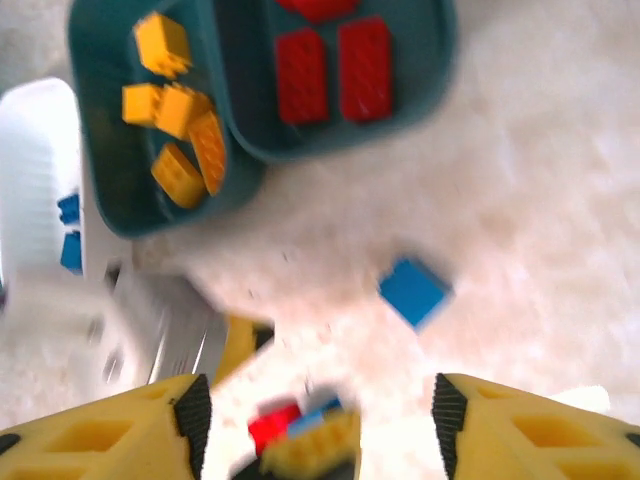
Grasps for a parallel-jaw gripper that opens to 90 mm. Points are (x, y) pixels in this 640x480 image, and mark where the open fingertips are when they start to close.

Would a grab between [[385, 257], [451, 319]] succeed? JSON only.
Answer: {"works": true}

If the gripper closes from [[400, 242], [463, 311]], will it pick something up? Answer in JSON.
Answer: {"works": true}

